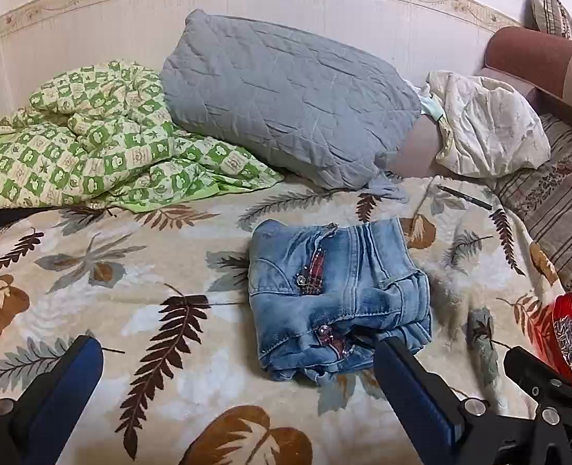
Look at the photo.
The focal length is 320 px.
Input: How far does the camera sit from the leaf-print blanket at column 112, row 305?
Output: 14.1 in
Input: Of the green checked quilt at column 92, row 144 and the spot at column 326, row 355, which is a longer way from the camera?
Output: The green checked quilt at column 92, row 144
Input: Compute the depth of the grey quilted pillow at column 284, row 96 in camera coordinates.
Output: 24.7 in
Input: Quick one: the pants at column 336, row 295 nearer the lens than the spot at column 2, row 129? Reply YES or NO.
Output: YES
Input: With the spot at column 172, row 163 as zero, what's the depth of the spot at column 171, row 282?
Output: -7.9 in
